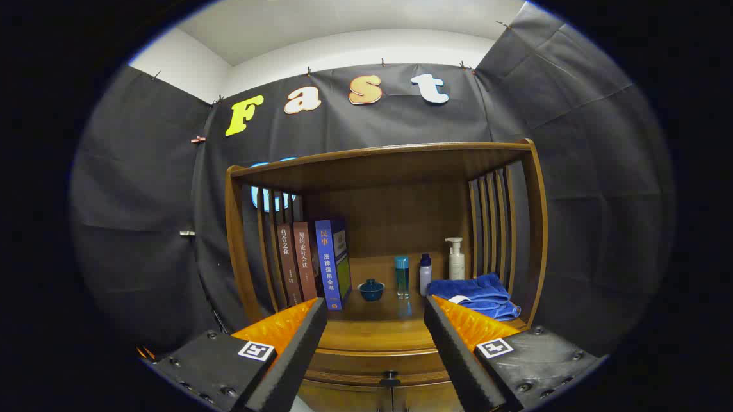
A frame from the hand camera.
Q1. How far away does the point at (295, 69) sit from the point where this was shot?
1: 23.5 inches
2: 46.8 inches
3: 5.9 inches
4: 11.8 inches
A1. 2

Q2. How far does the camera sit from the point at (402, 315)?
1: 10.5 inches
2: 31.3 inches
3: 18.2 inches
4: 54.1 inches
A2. 3

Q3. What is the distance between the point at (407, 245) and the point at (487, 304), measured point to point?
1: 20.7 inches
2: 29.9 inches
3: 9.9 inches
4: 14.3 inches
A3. 4

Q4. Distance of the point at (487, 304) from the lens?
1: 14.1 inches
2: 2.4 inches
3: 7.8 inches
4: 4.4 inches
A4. 1

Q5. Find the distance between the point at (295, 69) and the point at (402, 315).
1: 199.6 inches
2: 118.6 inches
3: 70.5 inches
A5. 3

